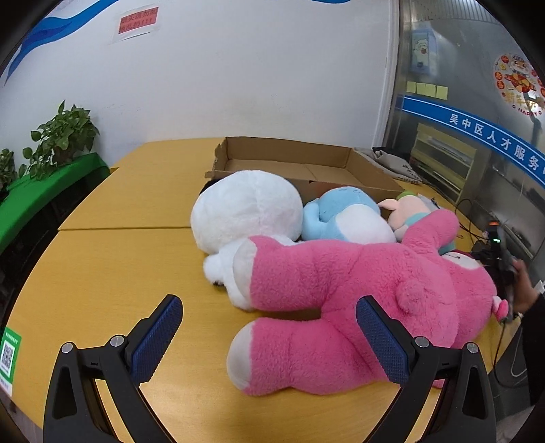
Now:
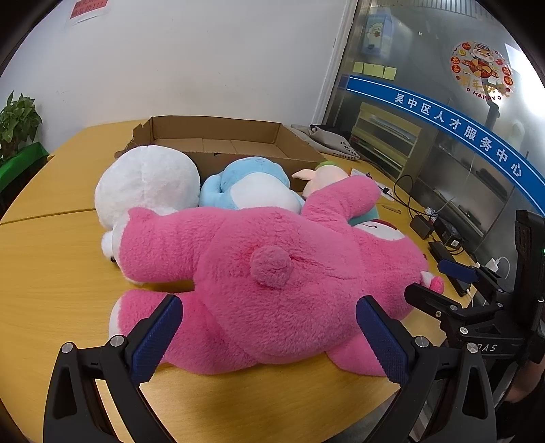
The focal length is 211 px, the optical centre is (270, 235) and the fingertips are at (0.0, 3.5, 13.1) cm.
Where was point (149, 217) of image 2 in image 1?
[277, 247]
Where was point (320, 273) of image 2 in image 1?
[435, 300]
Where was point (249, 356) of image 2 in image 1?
[373, 374]
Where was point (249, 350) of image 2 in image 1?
[376, 369]
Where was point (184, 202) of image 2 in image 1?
[294, 230]
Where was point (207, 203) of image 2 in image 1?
[313, 231]
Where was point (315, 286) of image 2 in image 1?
[433, 311]
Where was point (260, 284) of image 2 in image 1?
[405, 312]
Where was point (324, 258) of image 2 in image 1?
[435, 288]
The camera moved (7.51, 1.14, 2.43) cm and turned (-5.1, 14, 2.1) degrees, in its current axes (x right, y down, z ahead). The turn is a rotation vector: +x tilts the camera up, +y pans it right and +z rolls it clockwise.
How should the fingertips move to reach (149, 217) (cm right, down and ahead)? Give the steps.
Same point in image 1: (277, 247)
Lens distortion: too large to triangulate
Depth ≈ 17.2 cm
Right of the camera ≈ -11.3 cm
Down from the camera ≈ -1.7 cm
Offset = (right, down, depth) - fingertips = (-11.3, -1.7, 17.2) - (0.0, 3.5, 13.1) = (-11.3, -5.2, 4.1) cm
Is that point where the fingertips would close? no
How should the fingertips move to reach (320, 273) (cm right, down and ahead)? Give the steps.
Same point in image 1: (435, 300)
Lens distortion: too large to triangulate
Depth ≈ 14.7 cm
Right of the camera = (x - centre x) * depth / focal length = (320 - 270) * 14.7 / 211 = 3.5 cm
Down from the camera = (y - centre y) * depth / focal length = (273 - 235) * 14.7 / 211 = 2.6 cm
Offset = (right, down, depth) - fingertips = (3.5, 2.6, 14.7) - (0.0, 3.5, 13.1) = (3.5, -0.9, 1.6) cm
Is that point where the fingertips would close? no
